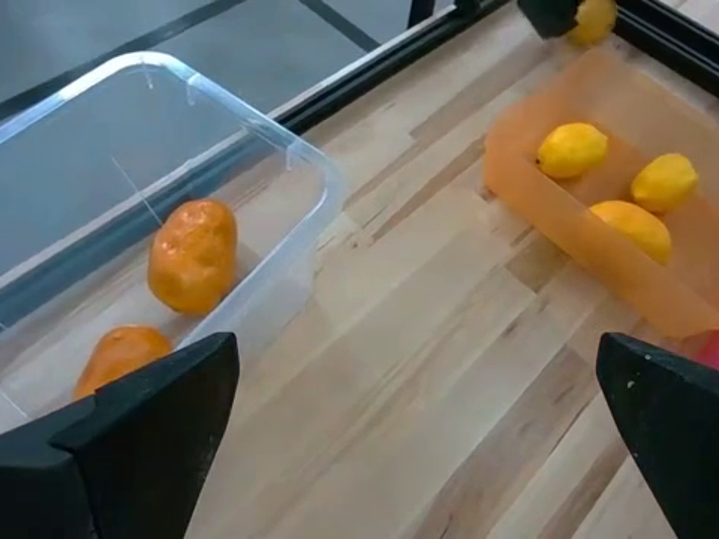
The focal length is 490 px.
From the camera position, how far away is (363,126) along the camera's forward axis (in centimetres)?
50.5

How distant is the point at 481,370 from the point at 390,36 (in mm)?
1775

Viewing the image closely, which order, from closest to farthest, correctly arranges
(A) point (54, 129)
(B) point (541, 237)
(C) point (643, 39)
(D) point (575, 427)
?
(A) point (54, 129)
(D) point (575, 427)
(B) point (541, 237)
(C) point (643, 39)

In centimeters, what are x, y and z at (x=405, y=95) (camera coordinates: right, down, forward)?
(5.0, -19.1, 52.9)

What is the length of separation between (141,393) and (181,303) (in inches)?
12.05

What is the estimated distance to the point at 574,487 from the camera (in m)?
0.351

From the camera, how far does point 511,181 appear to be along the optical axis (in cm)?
44.1

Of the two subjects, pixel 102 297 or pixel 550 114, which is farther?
pixel 550 114

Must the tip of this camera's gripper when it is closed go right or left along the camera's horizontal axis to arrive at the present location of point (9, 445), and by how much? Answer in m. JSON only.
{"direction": "left", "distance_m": 0.058}

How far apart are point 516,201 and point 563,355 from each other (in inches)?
5.86

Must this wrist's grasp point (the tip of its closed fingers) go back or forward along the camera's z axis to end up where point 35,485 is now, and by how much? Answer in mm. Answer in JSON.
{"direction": "back", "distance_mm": 55}

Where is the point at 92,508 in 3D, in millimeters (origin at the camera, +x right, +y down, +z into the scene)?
(-34, 30, 62)

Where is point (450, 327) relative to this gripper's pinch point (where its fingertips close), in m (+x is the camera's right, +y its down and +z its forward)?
(0.062, 0.029, 0.297)

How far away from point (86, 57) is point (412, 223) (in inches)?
70.71

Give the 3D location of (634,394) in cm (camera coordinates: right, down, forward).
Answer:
(5.4, 2.4, 9.2)

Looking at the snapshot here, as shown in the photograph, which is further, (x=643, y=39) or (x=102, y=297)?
(x=643, y=39)

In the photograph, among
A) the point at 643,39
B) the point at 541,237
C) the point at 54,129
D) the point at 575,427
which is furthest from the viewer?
the point at 643,39

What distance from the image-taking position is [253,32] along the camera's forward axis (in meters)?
1.846

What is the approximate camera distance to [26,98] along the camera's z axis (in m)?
1.652

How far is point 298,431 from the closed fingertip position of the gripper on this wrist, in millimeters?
278

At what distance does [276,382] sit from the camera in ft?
1.240

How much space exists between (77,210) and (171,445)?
35.8 cm

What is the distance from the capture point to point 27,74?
1702 millimetres

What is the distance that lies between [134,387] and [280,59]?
74.55 inches

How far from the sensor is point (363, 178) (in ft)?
1.553

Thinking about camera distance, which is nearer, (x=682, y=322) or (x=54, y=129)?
(x=54, y=129)

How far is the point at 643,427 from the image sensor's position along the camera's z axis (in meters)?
0.089
